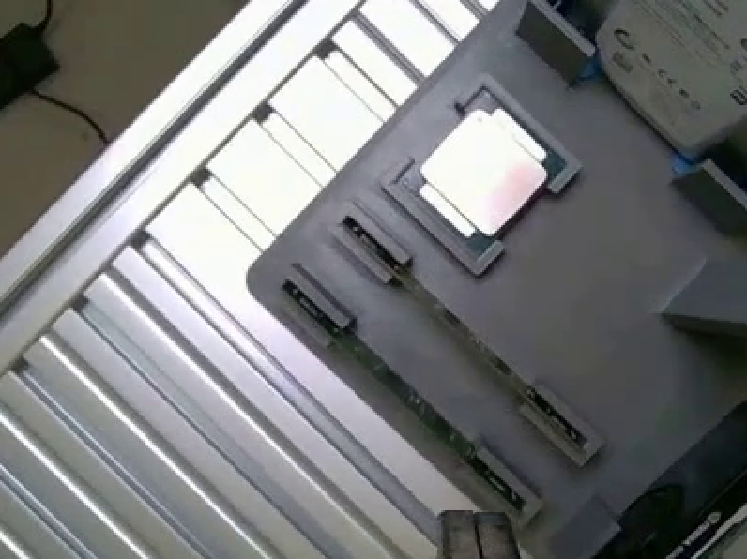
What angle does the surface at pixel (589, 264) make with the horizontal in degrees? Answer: 0°
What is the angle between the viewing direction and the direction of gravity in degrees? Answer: 4°
